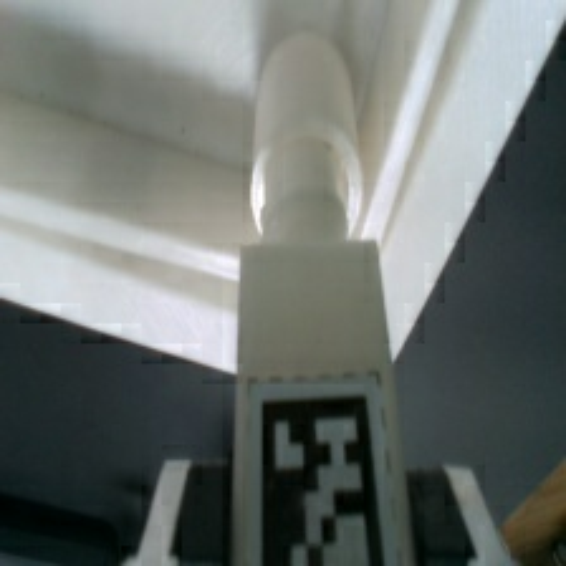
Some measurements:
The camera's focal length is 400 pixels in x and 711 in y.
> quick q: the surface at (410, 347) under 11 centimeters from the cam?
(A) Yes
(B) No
B
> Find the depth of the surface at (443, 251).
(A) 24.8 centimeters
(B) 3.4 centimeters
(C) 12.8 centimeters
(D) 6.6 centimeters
C
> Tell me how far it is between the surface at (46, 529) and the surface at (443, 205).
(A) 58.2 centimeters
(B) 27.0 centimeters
B
